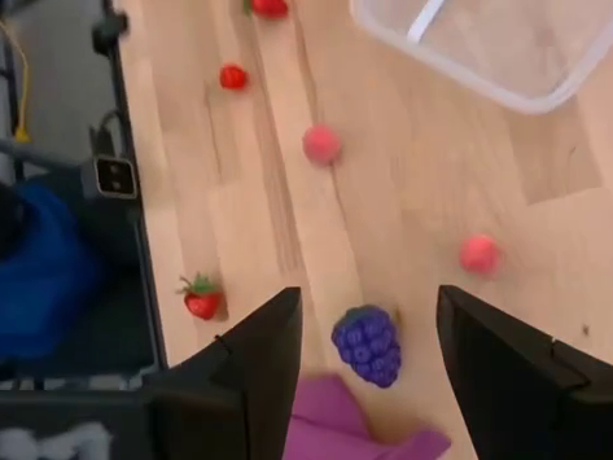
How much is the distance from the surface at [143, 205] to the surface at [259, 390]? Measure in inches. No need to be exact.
18 in
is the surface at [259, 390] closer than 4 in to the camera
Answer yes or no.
Yes
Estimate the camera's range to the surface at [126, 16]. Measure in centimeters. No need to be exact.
50 cm
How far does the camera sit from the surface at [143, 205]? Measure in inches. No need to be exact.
19 in
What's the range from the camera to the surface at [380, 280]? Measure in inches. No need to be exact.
14 in
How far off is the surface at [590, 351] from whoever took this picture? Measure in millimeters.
271 mm
